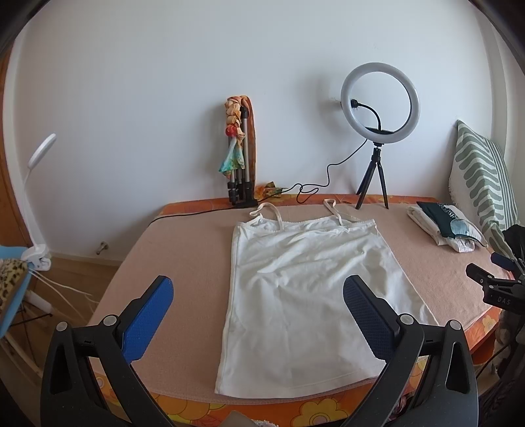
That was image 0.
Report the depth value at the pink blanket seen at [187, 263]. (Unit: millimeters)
416 millimetres
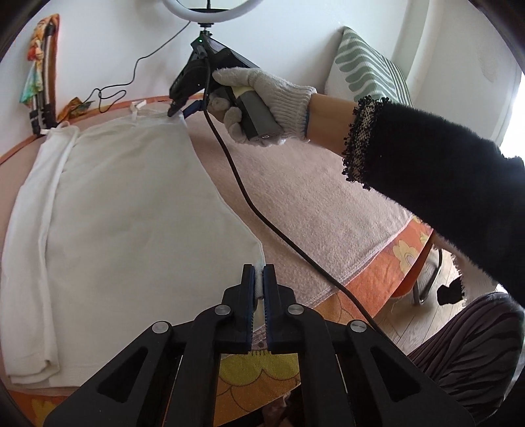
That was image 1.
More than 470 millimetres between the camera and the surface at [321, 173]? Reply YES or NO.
NO
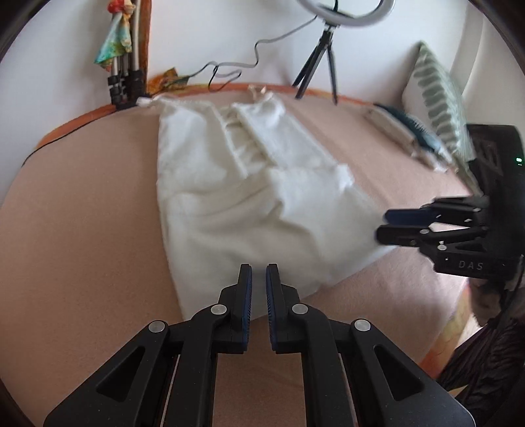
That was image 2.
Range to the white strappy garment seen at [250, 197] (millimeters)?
164 millimetres
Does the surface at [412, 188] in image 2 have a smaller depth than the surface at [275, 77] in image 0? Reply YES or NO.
YES
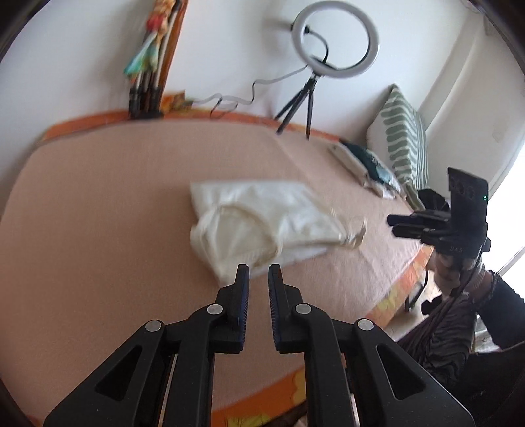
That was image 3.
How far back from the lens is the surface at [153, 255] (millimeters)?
209 millimetres
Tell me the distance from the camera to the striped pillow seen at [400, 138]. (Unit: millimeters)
745 millimetres
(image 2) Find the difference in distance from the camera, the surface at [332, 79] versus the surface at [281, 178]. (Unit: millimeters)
222 millimetres
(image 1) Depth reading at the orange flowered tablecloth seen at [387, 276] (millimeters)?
185 millimetres
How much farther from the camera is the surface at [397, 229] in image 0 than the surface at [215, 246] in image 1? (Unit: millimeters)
328 millimetres
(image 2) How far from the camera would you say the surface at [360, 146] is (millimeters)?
306 millimetres
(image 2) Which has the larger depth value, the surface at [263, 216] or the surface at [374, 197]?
the surface at [374, 197]
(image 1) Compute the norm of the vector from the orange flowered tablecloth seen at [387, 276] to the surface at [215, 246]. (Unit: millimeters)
186 millimetres
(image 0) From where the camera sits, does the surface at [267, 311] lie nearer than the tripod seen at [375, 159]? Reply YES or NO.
YES
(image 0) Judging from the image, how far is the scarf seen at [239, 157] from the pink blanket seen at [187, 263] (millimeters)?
331 millimetres
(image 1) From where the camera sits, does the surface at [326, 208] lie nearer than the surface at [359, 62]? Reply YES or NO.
YES
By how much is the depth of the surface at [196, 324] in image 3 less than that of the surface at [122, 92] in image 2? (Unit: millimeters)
218 millimetres
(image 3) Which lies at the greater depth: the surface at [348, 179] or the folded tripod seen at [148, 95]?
the surface at [348, 179]
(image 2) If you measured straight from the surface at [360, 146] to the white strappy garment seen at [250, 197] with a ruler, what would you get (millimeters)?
258 millimetres
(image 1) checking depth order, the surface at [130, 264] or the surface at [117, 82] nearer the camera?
the surface at [130, 264]
